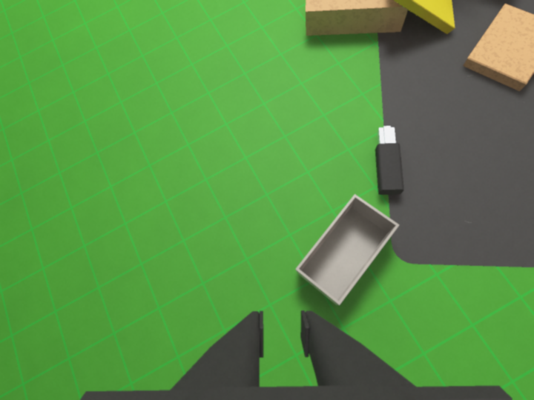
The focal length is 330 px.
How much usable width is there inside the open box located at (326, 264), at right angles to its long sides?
1.3 inches
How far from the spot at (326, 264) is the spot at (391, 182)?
3.0 inches
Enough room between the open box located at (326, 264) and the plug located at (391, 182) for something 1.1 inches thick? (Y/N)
N
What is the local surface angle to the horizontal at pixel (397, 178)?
3°
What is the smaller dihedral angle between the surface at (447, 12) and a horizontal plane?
35°
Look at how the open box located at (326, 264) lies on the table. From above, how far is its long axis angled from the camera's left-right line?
50°
